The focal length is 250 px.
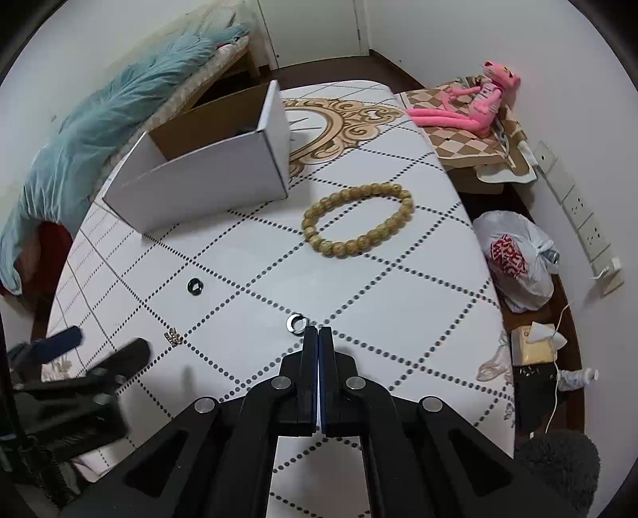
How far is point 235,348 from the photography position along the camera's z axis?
5.95 inches

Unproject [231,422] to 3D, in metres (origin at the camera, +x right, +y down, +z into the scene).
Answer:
(-0.027, 0.048, 0.064)

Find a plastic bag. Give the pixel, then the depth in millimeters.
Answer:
(514, 263), 404 millimeters

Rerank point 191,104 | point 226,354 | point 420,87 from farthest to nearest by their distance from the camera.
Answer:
1. point 420,87
2. point 191,104
3. point 226,354

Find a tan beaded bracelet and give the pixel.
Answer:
(357,219)

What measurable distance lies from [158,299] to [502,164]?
0.764m

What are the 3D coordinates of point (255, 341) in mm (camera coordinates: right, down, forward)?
(-41, 46, 152)

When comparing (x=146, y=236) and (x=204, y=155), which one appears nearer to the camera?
(x=204, y=155)

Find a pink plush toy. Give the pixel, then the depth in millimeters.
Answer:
(475, 104), 434 millimeters

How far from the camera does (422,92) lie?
0.656 m

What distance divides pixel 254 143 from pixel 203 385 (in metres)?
0.170

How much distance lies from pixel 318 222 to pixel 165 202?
14.2 cm

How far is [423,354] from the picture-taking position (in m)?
0.130

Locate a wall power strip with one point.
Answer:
[578,215]

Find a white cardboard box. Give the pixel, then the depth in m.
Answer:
[199,187], 0.181 m

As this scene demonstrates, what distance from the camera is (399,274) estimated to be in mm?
156

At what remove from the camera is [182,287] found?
18.1cm

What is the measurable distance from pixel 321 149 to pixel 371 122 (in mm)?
79

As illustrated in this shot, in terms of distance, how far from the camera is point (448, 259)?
154 mm

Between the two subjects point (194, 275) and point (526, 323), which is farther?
point (526, 323)

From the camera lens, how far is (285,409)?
0.069 m

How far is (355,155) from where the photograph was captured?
0.714ft
